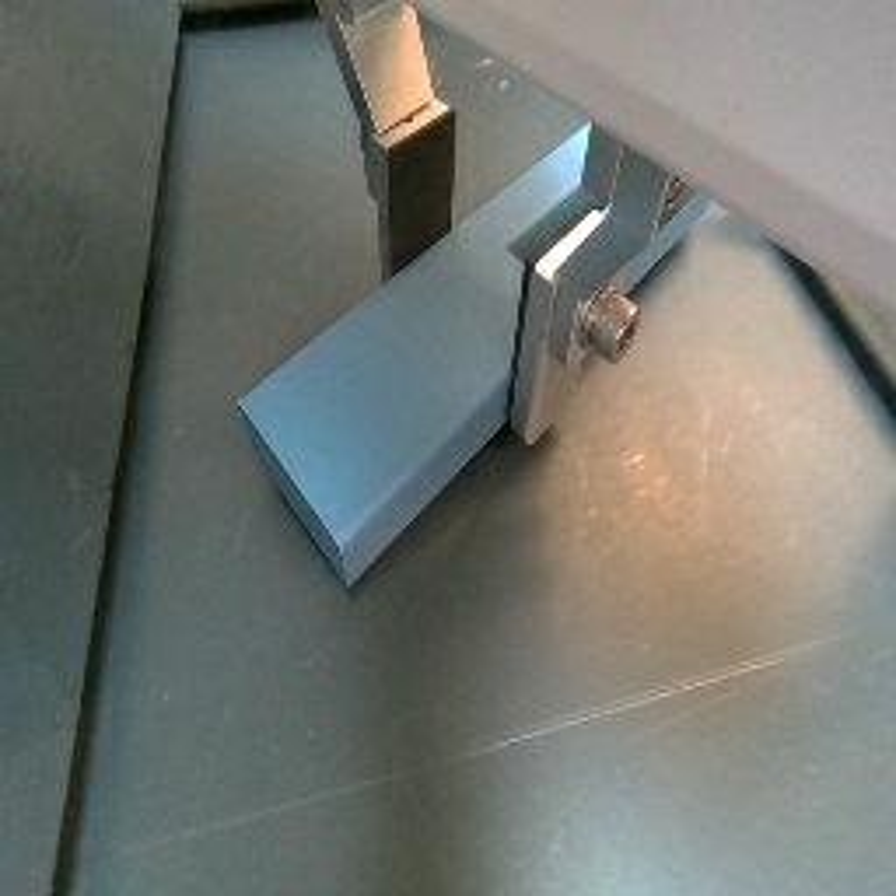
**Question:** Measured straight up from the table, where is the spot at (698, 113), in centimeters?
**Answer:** about 8.9 centimeters

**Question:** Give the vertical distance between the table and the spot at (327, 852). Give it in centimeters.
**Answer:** about 0.0 centimeters

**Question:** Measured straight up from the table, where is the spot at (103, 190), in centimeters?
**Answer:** about 1.8 centimeters

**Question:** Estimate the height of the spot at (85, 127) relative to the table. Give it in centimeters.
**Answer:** about 2.5 centimeters

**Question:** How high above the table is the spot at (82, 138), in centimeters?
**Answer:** about 2.5 centimeters

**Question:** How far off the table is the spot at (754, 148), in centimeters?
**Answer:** about 8.9 centimeters

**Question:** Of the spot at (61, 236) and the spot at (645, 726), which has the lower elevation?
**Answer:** the spot at (645, 726)

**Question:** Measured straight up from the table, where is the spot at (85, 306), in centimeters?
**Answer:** about 1.7 centimeters

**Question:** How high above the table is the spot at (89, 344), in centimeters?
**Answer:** about 1.5 centimeters

